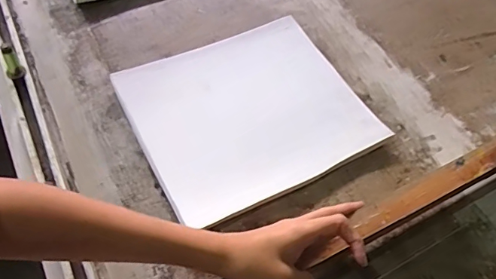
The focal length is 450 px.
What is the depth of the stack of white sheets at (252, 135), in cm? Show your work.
Edges: (146, 159), (338, 72)
Real span ≈ 26.3 cm
Span in the image = √((338 − 146)² + (159 − 72)²) = 211 px
Distance from the camera = focal length × real span / span in the image = 450 × 26.3 / 211 = 56.1 cm
